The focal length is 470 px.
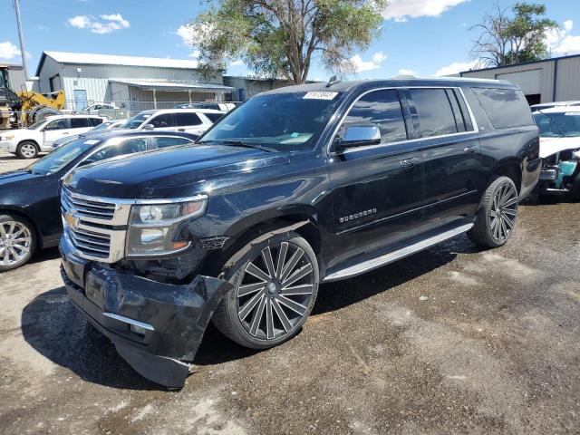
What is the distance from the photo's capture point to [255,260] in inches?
132

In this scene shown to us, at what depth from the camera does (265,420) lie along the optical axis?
2758mm

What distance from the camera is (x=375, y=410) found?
9.21 feet

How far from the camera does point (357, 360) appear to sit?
338 cm

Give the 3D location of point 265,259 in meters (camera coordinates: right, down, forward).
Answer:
(-0.18, 0.30, 3.39)

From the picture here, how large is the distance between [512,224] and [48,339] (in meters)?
5.30

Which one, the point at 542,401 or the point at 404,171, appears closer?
the point at 542,401

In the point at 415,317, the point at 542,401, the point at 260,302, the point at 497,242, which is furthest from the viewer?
the point at 497,242

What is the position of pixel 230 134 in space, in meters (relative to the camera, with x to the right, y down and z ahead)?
(-0.56, -0.78, 4.44)

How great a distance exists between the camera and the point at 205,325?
3041 millimetres

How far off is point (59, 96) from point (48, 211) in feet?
94.6

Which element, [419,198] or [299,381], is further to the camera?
[419,198]

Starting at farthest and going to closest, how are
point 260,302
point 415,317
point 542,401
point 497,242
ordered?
1. point 497,242
2. point 415,317
3. point 260,302
4. point 542,401

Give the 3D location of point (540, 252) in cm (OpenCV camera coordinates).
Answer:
(303, 42, 568)

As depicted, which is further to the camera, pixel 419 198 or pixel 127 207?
pixel 419 198

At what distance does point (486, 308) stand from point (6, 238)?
536 centimetres

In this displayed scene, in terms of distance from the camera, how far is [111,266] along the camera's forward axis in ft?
10.3

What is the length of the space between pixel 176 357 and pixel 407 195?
252 centimetres

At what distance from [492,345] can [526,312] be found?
0.77 meters

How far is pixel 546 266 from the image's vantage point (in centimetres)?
516

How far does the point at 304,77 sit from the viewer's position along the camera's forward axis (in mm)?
37219

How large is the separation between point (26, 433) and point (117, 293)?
91 cm

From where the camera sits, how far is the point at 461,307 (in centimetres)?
422
